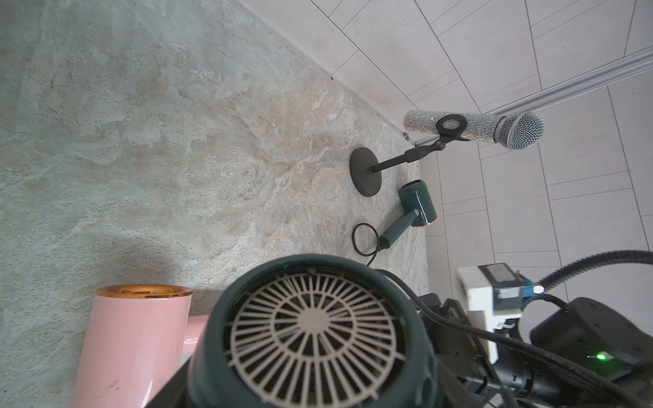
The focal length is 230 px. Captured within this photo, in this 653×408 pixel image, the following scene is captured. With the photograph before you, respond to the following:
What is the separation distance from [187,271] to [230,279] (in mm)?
53

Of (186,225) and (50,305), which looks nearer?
(50,305)

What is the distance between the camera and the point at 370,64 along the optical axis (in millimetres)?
534

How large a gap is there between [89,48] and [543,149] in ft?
3.147

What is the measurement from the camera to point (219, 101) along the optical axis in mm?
325

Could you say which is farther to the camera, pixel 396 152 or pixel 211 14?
pixel 396 152

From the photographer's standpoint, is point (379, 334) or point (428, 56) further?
point (428, 56)

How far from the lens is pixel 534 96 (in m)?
0.613

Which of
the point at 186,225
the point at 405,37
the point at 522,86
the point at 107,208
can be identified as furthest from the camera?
the point at 522,86

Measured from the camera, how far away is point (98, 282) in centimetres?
21.9

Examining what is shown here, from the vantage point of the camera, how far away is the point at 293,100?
424mm

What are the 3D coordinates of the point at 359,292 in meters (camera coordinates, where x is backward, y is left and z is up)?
(-0.083, -0.015, -0.027)

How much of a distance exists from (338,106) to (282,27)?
0.175 meters

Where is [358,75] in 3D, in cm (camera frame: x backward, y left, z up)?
(-55.6, -9.9, 31.5)

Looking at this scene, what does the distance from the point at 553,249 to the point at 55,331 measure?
3.078 feet

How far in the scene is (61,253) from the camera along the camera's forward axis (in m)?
0.205

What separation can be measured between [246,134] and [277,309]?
1.053ft

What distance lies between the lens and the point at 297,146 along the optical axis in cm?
41.4

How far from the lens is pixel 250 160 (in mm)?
347

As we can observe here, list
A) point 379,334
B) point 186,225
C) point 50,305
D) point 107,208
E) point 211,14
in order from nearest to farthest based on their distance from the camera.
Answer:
1. point 379,334
2. point 50,305
3. point 107,208
4. point 186,225
5. point 211,14

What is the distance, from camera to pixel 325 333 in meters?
0.071

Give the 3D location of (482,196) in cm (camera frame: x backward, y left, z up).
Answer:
(-72.6, -52.7, 4.9)
